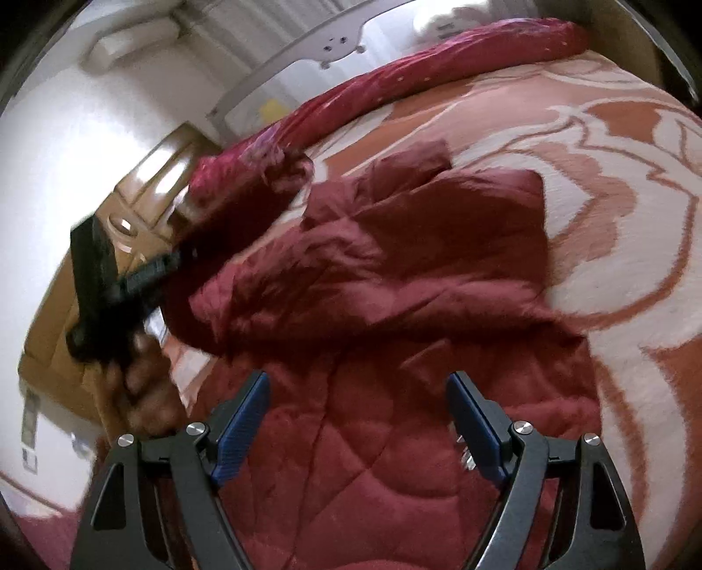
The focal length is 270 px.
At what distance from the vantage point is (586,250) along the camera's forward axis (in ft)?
0.625

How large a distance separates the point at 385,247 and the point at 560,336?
0.184 metres

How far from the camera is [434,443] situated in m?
0.165

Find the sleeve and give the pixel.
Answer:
(246, 205)

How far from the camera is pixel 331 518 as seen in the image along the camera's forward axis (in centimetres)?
15.6

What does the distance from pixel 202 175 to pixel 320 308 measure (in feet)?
3.989

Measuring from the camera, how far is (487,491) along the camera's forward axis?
0.125 metres

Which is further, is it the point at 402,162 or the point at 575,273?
the point at 402,162

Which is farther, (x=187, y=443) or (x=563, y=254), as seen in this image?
(x=563, y=254)

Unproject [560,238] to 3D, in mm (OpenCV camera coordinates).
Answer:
(210, -64, 215)

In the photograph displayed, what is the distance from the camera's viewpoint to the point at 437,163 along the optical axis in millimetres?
323

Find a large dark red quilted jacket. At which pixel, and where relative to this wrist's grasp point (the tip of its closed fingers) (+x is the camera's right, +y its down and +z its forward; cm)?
(395, 307), offset (3.1, -3.2, 9.2)

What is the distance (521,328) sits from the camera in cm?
17.1

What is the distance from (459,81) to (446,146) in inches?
19.95

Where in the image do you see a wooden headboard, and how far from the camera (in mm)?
(145, 175), 1030 mm

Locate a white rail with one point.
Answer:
(342, 39)

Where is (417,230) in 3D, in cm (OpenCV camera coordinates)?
(5.9, -6.9, 25.4)

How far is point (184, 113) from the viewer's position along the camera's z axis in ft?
4.095

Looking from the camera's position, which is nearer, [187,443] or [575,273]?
[187,443]

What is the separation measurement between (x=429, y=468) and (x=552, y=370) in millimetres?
108

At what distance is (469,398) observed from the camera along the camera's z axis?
3.61 inches
